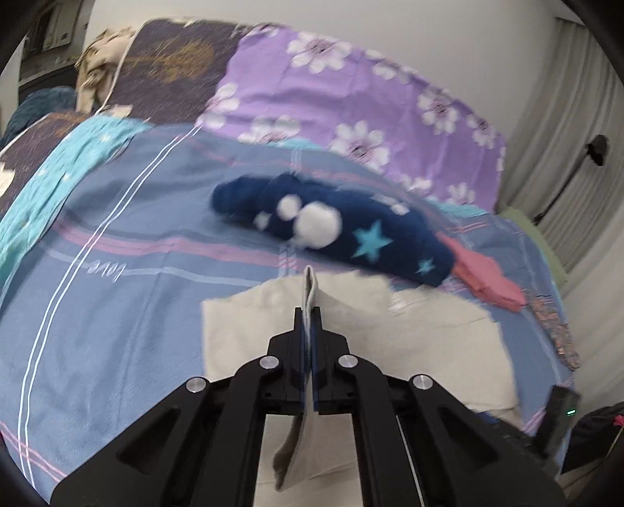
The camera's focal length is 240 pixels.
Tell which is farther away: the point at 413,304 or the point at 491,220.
point at 491,220
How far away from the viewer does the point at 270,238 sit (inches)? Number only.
13.9
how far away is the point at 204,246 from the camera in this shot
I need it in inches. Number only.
11.6
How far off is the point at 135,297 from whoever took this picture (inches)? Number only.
8.5
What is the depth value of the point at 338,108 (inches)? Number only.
30.7
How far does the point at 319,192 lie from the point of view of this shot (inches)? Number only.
13.5
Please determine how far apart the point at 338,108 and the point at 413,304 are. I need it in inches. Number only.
30.5
